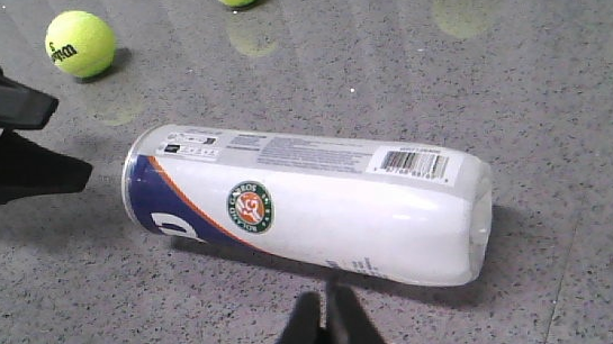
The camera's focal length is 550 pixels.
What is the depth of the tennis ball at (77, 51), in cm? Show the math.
True span ≈ 6.3 cm
Edges: (70, 73), (90, 13)
Span in pixels = sqrt((90 - 70)^2 + (73 - 13)^2) = 63 px
Depth = focal length * true span / span in pixels = 550 * 6.3 / 63 = 55.0 cm
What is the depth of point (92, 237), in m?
0.390
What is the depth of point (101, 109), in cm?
53.0
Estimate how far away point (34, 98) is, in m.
0.308
